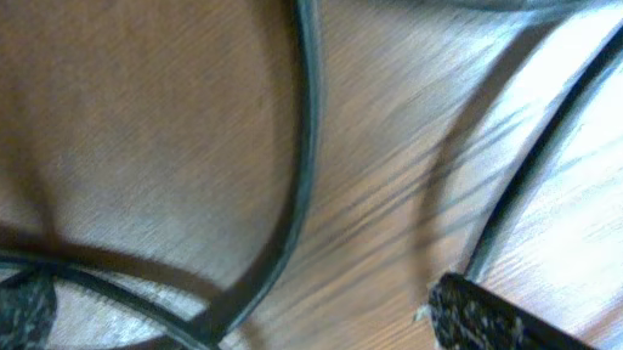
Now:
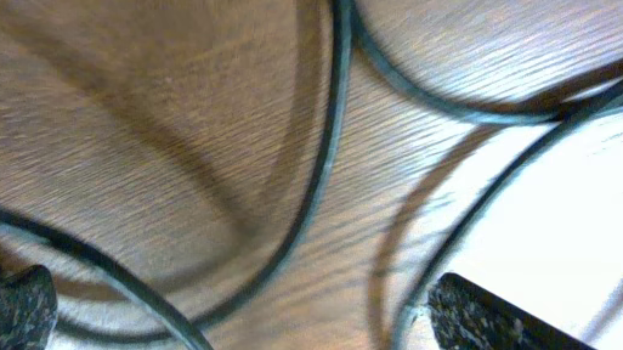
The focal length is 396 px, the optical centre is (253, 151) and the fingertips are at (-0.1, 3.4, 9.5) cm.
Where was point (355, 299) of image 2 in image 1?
[397, 281]
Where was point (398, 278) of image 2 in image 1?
[450, 243]
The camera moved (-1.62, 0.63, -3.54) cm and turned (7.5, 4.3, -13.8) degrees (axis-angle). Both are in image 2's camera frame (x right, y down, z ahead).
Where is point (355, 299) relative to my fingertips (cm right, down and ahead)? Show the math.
In image 1: (397, 281)
Lens distortion: small
With the camera's turn undone = (397, 281) rotated by (-7.5, -4.3, 13.8) degrees = (329, 366)
Parallax in y = 366 − 299 = 67 px
Pixels from centre = 366 − 151 = 215 px
Depth = (focal length × move down − pixels from centre × move ahead) ÷ parallax = (396 × 0.63 − 215 × (-3.54)) ÷ 67 = (249.48 − (-761.1)) ÷ 67 = 1010.58 ÷ 67 = 15.1 cm
Right of the camera = (x − centre x) × depth ÷ focal length = (355 − 253) × 15.1 ÷ 396 = 3.9 cm
Down from the camera = (y − centre y) × depth ÷ focal length = (299 − 151) × 15.1 ÷ 396 = 5.6 cm
Offset = (right, down, depth) − fingertips = (3.9, 5.6, 15.1) − (-0.1, 3.4, 9.5) = (4.0, 2.2, 5.6) cm
Between the fingers? no
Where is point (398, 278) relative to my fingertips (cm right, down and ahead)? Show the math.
In image 1: (450, 243)
Lens distortion: small
With the camera's turn undone = (450, 243) rotated by (-7.5, -4.3, 13.8) degrees = (389, 338)
Parallax in y = 338 − 278 = 60 px
Pixels from centre = 338 − 151 = 187 px
Depth = (focal length × move down − pixels from centre × move ahead) ÷ parallax = (396 × 0.63 − 187 × (-3.54)) ÷ 60 = (249.48 − (-661.98)) ÷ 60 = 911.46 ÷ 60 = 15.2 cm
Right of the camera = (x − centre x) × depth ÷ focal length = (398 − 253) × 15.2 ÷ 396 = 5.6 cm
Down from the camera = (y − centre y) × depth ÷ focal length = (278 − 151) × 15.2 ÷ 396 = 4.9 cm
Offset = (right, down, depth) − fingertips = (5.6, 4.9, 15.2) − (-0.1, 3.4, 9.5) = (5.7, 1.5, 5.7) cm
Between the fingers? no
